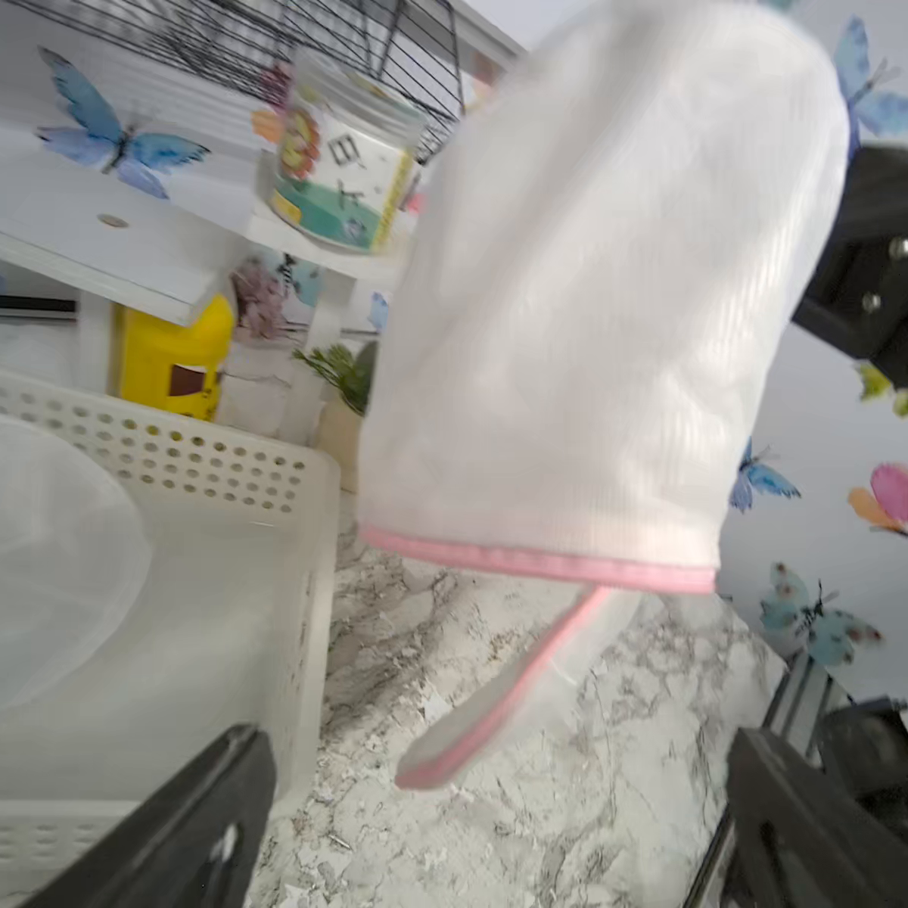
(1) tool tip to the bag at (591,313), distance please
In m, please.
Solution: Approximately 0.097 meters.
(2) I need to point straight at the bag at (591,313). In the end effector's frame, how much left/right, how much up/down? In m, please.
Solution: Right: 0.024 meters, then up: 0.061 meters.
